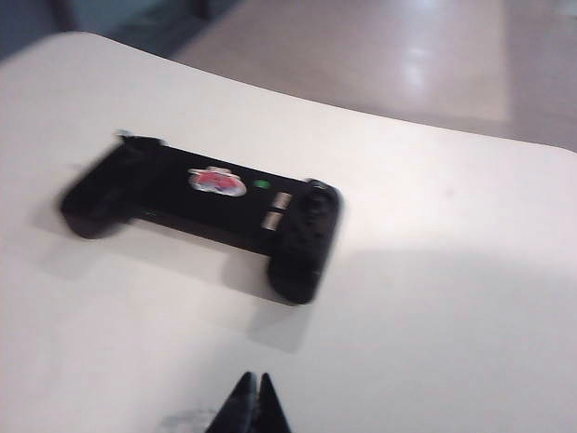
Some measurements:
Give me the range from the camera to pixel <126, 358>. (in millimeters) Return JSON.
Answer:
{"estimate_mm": 292}
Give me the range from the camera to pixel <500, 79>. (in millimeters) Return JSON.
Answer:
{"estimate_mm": 2160}
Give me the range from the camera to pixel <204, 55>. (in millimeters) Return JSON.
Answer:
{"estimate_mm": 2165}
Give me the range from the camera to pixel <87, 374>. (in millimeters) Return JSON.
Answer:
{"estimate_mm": 284}
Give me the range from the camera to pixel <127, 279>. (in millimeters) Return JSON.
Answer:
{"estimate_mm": 336}
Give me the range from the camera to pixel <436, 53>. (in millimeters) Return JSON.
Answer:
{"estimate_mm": 2335}
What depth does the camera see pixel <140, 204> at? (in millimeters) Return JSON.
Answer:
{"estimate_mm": 353}
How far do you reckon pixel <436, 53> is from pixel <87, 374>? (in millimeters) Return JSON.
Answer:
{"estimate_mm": 2474}
